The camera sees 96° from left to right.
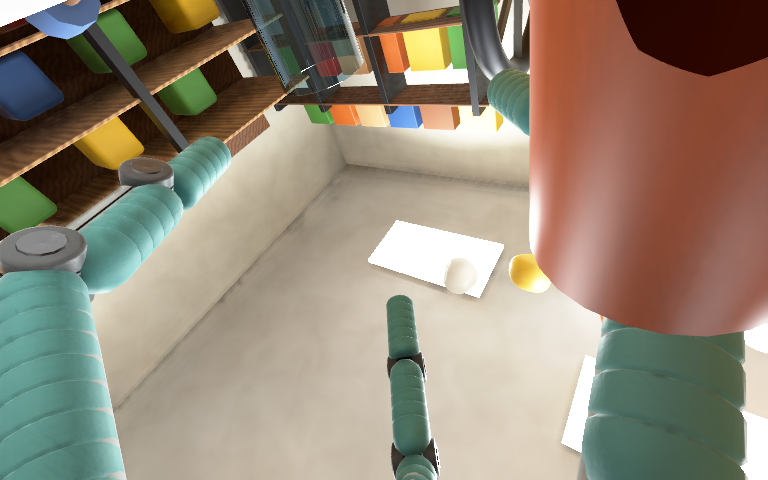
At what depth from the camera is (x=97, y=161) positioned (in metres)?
2.253

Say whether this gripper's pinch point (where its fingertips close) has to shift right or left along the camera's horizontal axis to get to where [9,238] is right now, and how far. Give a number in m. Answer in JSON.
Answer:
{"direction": "left", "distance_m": 0.076}

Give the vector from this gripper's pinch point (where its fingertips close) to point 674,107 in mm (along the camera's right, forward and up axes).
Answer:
(18, -150, -14)

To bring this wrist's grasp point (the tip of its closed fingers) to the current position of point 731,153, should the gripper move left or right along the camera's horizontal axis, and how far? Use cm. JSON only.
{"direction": "right", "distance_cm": 2.1}

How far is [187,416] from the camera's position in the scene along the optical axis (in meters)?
3.044

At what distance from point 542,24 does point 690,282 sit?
18mm

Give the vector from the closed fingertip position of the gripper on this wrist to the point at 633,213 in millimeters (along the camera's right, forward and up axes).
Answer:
(20, -146, -19)

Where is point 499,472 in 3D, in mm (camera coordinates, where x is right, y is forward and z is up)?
(711, 2153, -1431)

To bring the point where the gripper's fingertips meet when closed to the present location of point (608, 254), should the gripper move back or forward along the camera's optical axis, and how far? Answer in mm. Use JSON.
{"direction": "back", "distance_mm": 142}

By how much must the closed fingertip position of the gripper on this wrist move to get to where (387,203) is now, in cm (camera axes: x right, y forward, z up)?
(4.8, 410.2, 42.5)

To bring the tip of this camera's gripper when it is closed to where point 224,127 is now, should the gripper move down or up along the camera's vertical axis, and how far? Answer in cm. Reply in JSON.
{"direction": "up", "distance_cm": 79.8}

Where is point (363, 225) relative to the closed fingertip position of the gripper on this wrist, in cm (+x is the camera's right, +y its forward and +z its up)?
(-23.6, 394.9, 15.0)

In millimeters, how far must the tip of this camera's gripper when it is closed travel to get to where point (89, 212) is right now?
104

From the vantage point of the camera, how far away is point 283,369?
309.1 centimetres

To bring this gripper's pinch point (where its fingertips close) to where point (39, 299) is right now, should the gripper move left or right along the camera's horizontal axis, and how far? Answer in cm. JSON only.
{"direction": "left", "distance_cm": 6.3}

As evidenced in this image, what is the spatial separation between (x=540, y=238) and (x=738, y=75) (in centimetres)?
1.7

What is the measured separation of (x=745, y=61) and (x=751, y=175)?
0.020 metres

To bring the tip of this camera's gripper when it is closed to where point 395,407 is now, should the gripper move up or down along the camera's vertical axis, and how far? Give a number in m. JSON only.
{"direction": "down", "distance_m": 0.093}

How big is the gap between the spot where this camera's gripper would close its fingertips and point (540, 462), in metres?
2.580

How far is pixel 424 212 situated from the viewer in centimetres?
396.6
